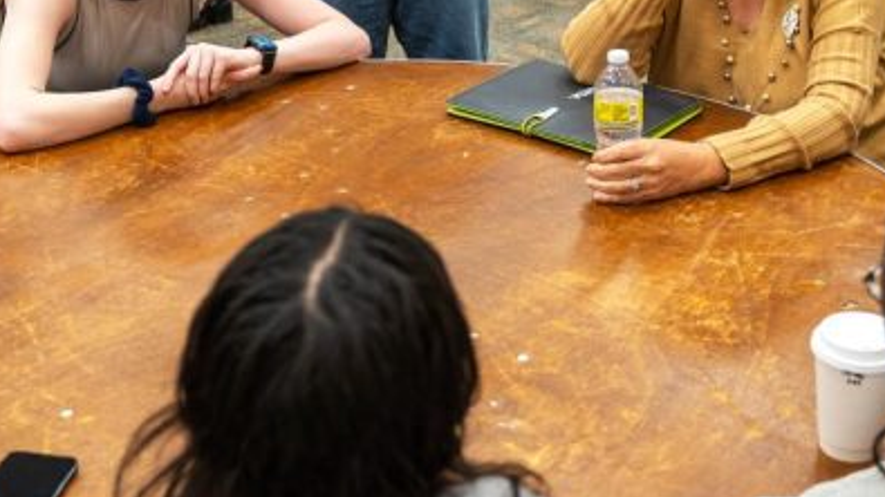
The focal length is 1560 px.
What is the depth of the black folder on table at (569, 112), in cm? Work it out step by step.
Opposite edges: (447, 110), (702, 105)
Real size ~ 39.0 cm
Size in the image = sqrt((702 - 447)**2 + (110 - 105)**2) = 255 px
Depth = focal length * real size / size in the image = 1560 * 39.0 / 255 = 238.6 cm
